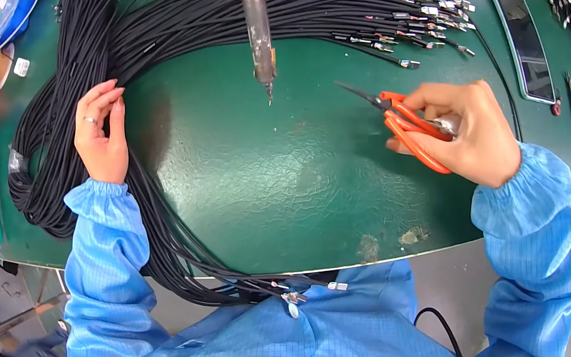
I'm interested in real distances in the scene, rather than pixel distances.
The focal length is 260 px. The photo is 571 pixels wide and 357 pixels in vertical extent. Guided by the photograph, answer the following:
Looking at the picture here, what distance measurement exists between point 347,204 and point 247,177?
0.347ft

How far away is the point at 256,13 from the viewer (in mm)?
132

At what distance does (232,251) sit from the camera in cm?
27.5

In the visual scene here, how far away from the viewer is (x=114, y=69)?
26.3 cm

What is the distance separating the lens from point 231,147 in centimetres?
26.9

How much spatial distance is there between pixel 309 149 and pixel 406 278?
0.342 m

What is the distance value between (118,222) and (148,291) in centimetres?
14.2

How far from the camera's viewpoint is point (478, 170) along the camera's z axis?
149mm

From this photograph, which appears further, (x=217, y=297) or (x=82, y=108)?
(x=217, y=297)

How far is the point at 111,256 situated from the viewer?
23.1 centimetres

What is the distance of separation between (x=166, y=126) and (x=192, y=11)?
5.60 inches

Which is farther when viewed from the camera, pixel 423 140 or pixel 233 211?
pixel 233 211

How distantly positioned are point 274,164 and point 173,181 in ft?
0.392

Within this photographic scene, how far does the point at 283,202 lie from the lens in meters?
0.264

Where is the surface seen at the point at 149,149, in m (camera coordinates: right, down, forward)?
(-0.165, -0.038, 0.285)

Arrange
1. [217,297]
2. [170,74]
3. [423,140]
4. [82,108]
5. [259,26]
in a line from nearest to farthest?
[259,26] < [423,140] < [82,108] < [170,74] < [217,297]

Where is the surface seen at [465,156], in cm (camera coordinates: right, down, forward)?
(12.7, -1.6, 14.9)

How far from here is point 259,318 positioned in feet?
0.834

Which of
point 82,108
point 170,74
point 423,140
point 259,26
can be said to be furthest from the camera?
point 170,74

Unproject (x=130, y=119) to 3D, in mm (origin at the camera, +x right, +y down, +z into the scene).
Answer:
(-198, -78, 285)

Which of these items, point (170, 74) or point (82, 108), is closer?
point (82, 108)

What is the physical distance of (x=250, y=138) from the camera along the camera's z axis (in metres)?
0.267

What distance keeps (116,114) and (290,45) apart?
20.7 centimetres
